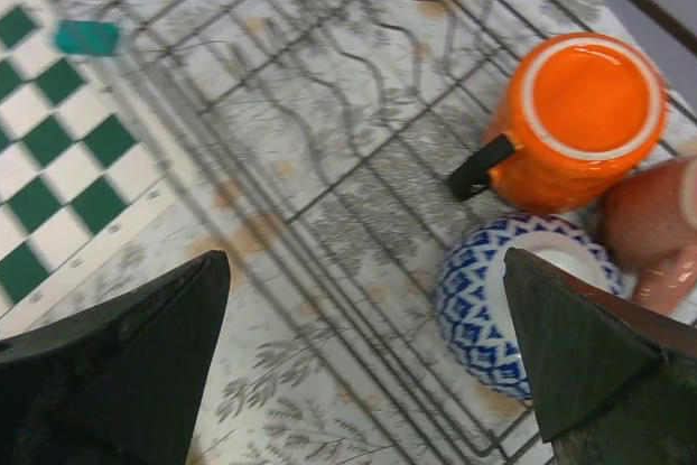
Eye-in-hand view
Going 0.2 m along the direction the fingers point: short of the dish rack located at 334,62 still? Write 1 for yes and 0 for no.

1

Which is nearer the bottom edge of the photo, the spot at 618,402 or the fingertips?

The spot at 618,402.

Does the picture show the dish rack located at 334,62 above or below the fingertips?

Above.

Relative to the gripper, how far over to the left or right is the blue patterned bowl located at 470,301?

Right 0.059 m.

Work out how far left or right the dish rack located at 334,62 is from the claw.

Left 0.026 m.

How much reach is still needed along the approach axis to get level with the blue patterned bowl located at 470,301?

Roughly 0.050 m.

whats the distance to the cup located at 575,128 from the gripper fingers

Roughly 0.159 m.

